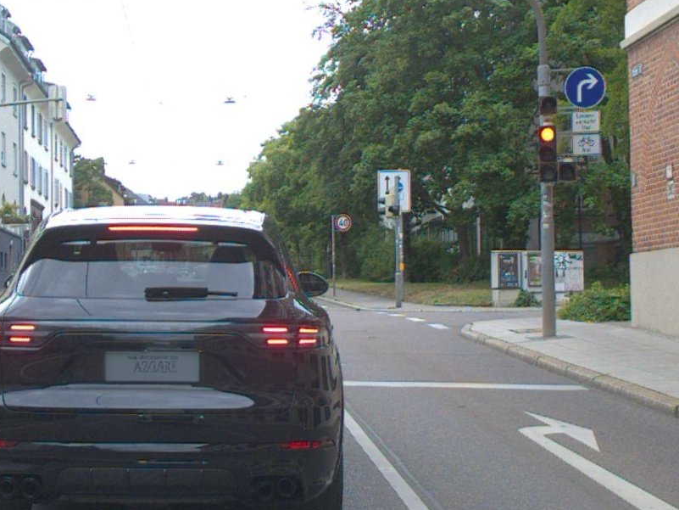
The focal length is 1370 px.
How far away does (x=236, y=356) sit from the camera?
6.54m

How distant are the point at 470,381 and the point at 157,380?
9.60 m

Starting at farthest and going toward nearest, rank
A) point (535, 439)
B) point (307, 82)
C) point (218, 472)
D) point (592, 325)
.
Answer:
point (307, 82)
point (592, 325)
point (535, 439)
point (218, 472)

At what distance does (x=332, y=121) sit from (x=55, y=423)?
51.3 meters

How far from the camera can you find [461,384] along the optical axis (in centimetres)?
1516

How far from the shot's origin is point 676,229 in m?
19.7

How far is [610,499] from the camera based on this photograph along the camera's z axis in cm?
845

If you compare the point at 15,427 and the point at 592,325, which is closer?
the point at 15,427

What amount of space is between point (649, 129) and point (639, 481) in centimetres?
1216

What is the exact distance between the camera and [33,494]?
253 inches

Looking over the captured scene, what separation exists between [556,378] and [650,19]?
6.74 meters

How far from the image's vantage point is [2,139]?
70253mm

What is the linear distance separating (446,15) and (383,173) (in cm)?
522

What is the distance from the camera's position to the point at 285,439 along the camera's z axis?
21.3 ft

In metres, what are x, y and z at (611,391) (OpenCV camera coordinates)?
(2.86, 1.37, 14.73)

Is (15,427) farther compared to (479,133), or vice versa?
(479,133)

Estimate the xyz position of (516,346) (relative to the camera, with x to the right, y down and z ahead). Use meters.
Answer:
(2.46, 1.21, 19.37)

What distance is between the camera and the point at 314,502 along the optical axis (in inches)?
267

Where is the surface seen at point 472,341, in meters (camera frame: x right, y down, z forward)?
(2.06, 1.29, 21.61)

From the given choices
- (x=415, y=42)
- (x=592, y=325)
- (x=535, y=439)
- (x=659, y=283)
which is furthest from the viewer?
(x=415, y=42)

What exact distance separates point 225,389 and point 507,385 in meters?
9.09

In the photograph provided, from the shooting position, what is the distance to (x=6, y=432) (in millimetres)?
6382
